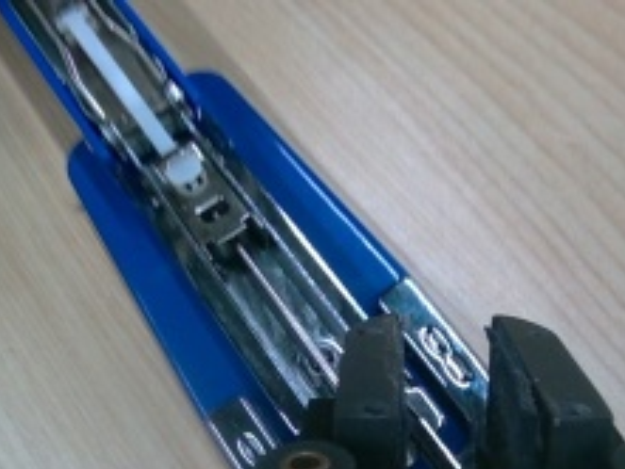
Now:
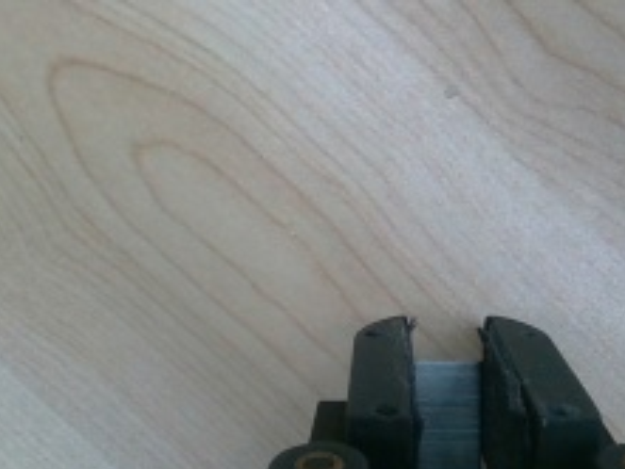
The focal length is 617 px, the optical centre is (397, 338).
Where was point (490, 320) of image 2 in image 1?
moved
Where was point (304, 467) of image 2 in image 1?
on the gripper
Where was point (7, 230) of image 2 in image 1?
out of view
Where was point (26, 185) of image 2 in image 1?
out of view
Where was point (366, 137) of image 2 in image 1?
out of view
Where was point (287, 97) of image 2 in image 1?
out of view
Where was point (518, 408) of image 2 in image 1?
on the gripper
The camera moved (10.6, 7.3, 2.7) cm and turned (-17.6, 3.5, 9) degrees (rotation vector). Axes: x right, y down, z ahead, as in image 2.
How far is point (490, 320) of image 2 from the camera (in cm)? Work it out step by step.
Same point in image 1: it moved, so can't triangulate
Estimated depth ≈ 10.9 cm
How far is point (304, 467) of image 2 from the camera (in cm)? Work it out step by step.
Same point in image 1: it moves with the camera, so can't triangulate
Estimated depth ≈ 7.0 cm
